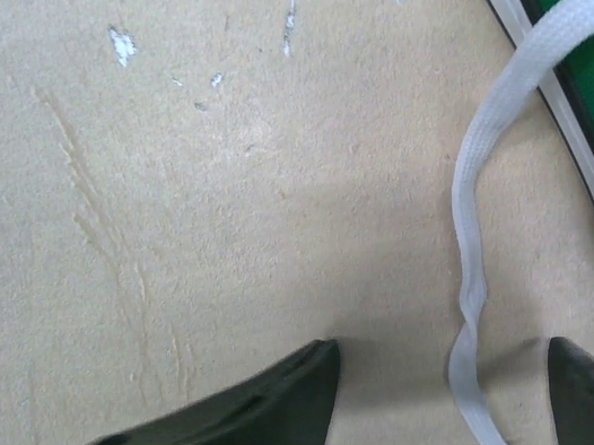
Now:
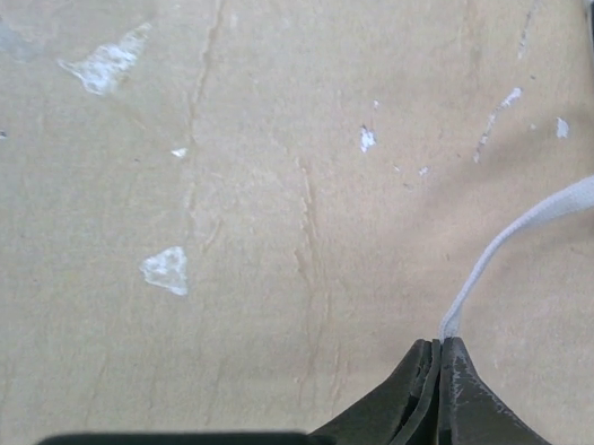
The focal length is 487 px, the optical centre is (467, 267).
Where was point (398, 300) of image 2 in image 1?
[231, 260]
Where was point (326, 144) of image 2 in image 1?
[67, 61]
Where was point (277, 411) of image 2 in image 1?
[120, 416]
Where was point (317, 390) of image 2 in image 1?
[162, 384]
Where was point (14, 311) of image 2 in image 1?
out of view
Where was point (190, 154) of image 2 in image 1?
out of view
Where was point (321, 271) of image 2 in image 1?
[119, 239]
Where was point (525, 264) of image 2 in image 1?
[389, 187]
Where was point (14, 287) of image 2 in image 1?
out of view
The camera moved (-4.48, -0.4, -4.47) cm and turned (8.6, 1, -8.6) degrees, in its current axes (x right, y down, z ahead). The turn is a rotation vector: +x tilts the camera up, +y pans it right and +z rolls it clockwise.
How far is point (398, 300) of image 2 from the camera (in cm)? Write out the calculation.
Same point in image 1: (231, 260)
Lens distortion: small
Without the rotation = (231, 260) rotated by (-8.6, -1, 8.6) degrees = (218, 297)
Disparity in x = 218 - 398 = -180 px
Pixels from centre = 218 - 467 = -249 px
Depth = (focal length × move right - pixels from centre × move ahead) / disparity = (487 × (-4.48) - (-249) × (-4.47)) / (-180) = (-2181.76 - 1113.03) / (-180) = -3294.79 / (-180) = 18.3 cm
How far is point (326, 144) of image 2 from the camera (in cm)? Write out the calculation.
Same point in image 1: (67, 61)
Lens distortion: small
Without the rotation = (67, 61) rotated by (-8.6, -1, 8.6) degrees = (105, 86)
Disparity in x = 105 - 326 = -221 px
Pixels from centre = 105 - 467 = -362 px
Depth = (focal length × move right - pixels from centre × move ahead) / disparity = (487 × (-4.48) - (-362) × (-4.47)) / (-221) = (-2181.76 - 1618.14) / (-221) = -3799.9 / (-221) = 17.2 cm
